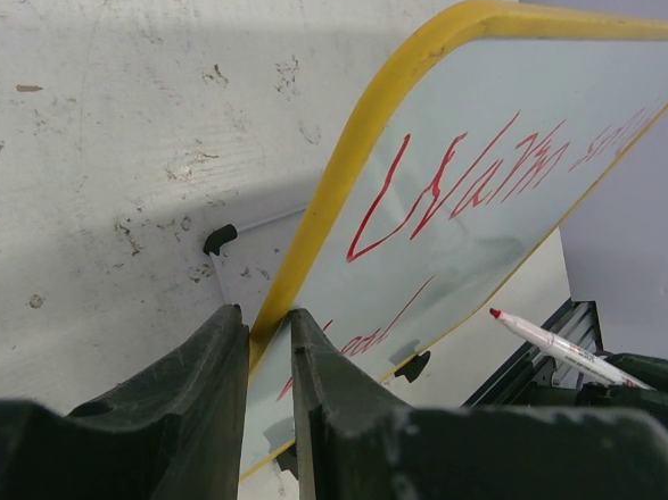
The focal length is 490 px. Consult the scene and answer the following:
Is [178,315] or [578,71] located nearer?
[578,71]

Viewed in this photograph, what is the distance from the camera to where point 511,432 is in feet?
0.109

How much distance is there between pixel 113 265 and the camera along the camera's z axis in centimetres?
26.0

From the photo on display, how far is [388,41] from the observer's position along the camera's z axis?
0.481m

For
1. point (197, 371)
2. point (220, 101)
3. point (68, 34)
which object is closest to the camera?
point (197, 371)

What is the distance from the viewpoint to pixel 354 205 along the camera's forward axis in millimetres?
124

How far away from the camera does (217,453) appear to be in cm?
8.8

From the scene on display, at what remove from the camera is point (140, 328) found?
0.882 feet

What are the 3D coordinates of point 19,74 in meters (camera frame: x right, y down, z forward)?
(-0.157, -0.088, 0.231)

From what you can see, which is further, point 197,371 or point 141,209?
point 141,209

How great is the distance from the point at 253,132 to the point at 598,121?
20.7 cm

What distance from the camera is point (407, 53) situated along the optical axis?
0.322 feet

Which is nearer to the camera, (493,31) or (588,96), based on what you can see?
(493,31)

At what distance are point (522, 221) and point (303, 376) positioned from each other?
0.796 feet

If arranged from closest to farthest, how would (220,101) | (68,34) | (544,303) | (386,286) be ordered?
1. (386,286)
2. (68,34)
3. (220,101)
4. (544,303)

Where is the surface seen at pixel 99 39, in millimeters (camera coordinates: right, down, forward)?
(-131, -118, 264)

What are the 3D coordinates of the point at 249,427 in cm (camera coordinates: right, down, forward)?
(-3.7, 7.7, 21.0)

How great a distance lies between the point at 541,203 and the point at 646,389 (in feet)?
0.366

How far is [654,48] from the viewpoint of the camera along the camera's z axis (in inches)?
8.41

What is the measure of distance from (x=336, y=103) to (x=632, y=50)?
249mm

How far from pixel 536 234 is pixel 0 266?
0.338 meters

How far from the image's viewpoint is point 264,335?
145mm

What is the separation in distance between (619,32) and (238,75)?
0.780ft
